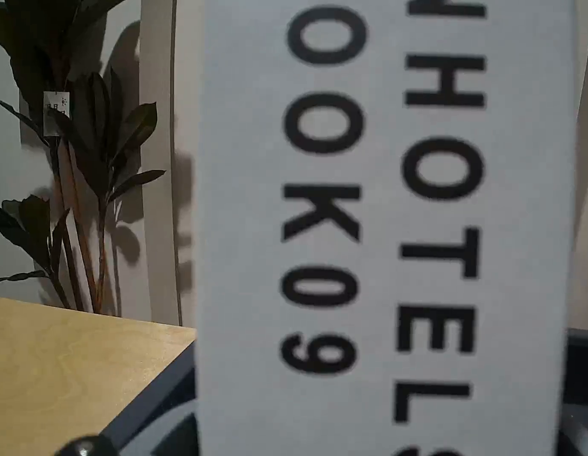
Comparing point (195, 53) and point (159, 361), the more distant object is point (195, 53).
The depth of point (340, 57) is 5 centimeters.
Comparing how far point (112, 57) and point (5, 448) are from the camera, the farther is point (112, 57).
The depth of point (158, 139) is 149 centimeters.
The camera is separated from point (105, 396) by 36 centimeters.
